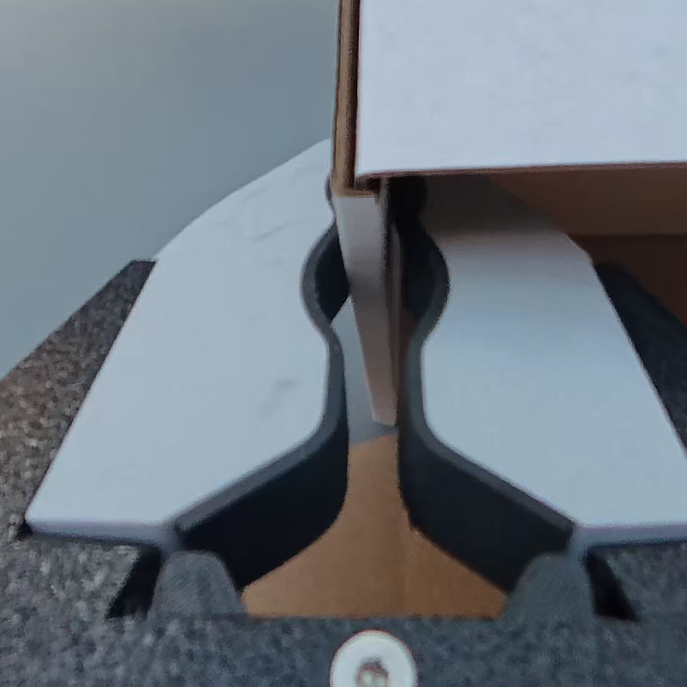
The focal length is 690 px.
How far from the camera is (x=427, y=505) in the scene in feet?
0.257

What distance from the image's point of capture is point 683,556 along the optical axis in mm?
64

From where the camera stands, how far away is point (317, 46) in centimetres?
21.8

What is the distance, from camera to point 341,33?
89mm

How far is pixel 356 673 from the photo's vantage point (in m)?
0.057

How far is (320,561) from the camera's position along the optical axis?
0.165m
